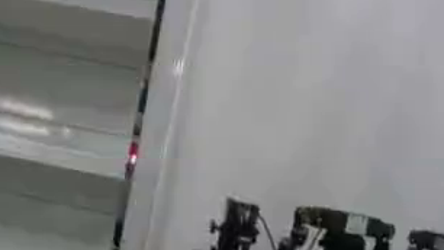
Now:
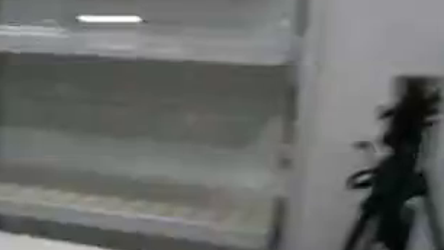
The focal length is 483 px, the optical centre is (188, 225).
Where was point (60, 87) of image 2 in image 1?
out of view
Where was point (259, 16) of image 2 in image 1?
[119, 128]
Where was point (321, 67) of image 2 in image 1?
[173, 179]
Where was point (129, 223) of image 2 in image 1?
out of view
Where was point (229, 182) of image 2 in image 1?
out of view
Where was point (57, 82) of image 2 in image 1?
out of view
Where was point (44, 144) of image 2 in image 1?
out of view
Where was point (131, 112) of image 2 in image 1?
out of view
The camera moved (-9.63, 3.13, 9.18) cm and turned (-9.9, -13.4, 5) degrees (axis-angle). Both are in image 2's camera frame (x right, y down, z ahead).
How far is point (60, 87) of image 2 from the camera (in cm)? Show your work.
Same point in image 1: out of view, so can't triangulate
Depth by eye ≈ 141.5 cm
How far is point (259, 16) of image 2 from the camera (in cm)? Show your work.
Same point in image 1: (119, 128)
Lens distortion: small
Without the rotation = (119, 128) rotated by (9.9, 13.4, -5) degrees = (220, 40)
Disparity in x = 220 − 259 = -39 px
Pixels from centre = 220 − 188 = 32 px
Depth = (focal length × move right − pixels from centre × move ahead) ÷ disparity = (483 × (-9.63) − 32 × 9.18) ÷ (-39) = (-4651.29 − 293.76) ÷ (-39) = -4945.05 ÷ (-39) = 126.8 cm
